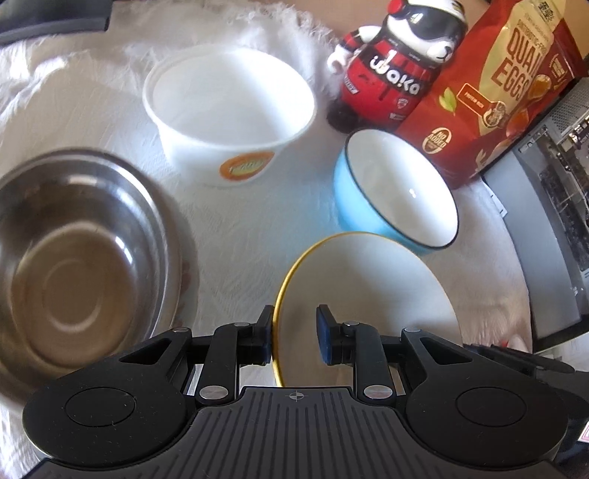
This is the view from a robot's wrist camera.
Is a bear-shaped red bottle visible? Format: JSON
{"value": true}
Find the steel bowl. Give the pixel, then the depth in cm. Format: JSON
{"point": [71, 259], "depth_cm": 15.8}
What depth does the camera see the red quail-egg bag at, in cm? Format: JSON
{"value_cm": 22.2}
How distant is the spot at 107,248 from the spot at 483,174, in cm? Format: JSON
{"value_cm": 59.9}
Find the distance between the spot at 82,246 and the spot at 458,65. Answer in cm. Format: JSON
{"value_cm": 40.9}
Find the real distance, not the image one, between the white plastic tub at 228,106 and the spot at 173,417. Answer in cm. Format: JSON
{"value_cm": 28.1}
